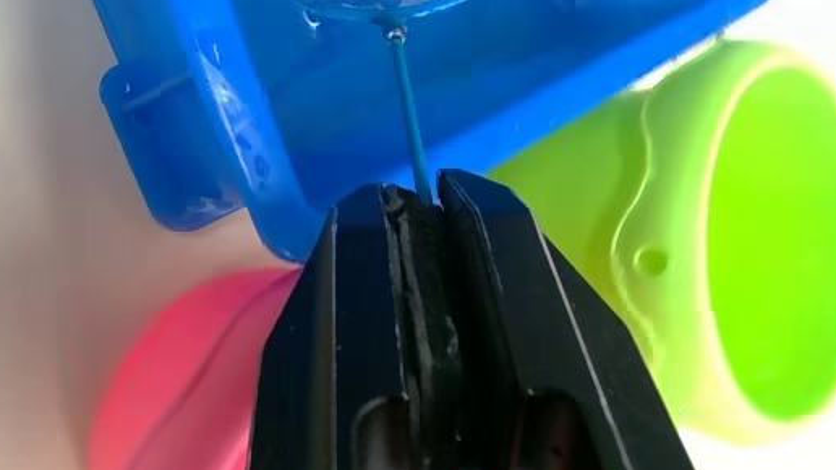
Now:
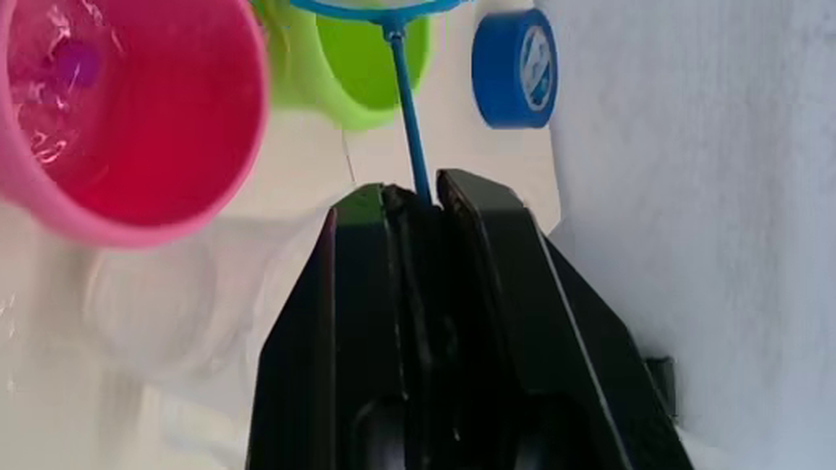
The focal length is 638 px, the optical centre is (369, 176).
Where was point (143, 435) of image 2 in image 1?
out of view
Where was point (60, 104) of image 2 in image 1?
hidden
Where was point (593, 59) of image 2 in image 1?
out of view
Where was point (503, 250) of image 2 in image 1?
on the gripper
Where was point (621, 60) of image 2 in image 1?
out of view
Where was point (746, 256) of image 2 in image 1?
out of view
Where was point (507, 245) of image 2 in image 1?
on the gripper
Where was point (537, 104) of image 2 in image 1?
out of view
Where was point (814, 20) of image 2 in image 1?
out of view
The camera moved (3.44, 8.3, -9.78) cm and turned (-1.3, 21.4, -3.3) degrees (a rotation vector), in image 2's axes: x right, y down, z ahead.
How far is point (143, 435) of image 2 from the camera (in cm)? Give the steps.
In image 1: out of view, so can't triangulate
Depth ≈ 32.2 cm
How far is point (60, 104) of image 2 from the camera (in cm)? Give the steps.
In image 1: hidden, so can't triangulate
Depth ≈ 25.4 cm
